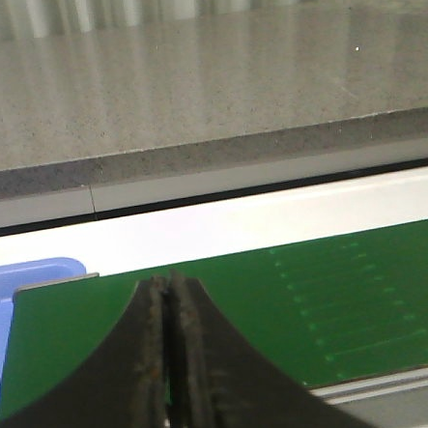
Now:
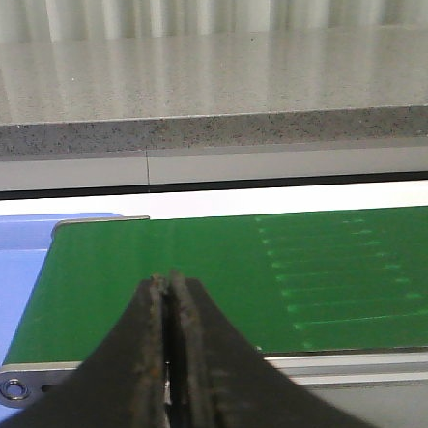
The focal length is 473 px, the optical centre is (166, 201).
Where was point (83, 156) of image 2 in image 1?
[30, 195]
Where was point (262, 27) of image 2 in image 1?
[187, 13]
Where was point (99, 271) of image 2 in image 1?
[58, 341]
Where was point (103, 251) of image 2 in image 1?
[61, 319]
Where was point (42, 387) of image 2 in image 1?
out of view
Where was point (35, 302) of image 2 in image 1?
[7, 383]
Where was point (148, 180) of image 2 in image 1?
[94, 208]
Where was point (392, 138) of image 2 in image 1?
[307, 151]
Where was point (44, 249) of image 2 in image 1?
[6, 298]
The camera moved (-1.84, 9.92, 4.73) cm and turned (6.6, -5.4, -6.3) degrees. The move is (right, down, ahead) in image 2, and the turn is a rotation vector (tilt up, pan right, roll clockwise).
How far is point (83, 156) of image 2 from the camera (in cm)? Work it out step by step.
Match in image 1: (30, 195)
Lens distortion: small
With the camera's turn undone = (30, 195) rotated by (-6.6, 5.4, 6.3) degrees = (75, 237)
Parallax in y = 237 - 156 = 81 px
Pixels from centre = 237 - 201 = 36 px
Depth = (focal length * move down - pixels from centre * move ahead) / parallax = (473 * 9.92 - 36 * 4.73) / 81 = (4692.16 - 170.28) / 81 = 4521.88 / 81 = 55.8 cm
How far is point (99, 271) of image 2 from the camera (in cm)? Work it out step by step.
Match in image 1: (58, 341)
Lens distortion: small
With the camera's turn undone = (58, 341) rotated by (-6.6, 5.4, 6.3) degrees = (83, 388)
Parallax in y = 388 - 271 = 117 px
Pixels from centre = 388 - 201 = 187 px
Depth = (focal length * move down - pixels from centre * move ahead) / parallax = (473 * 9.92 - 187 * 4.73) / 117 = (4692.16 - 884.51) / 117 = 3807.65 / 117 = 32.5 cm
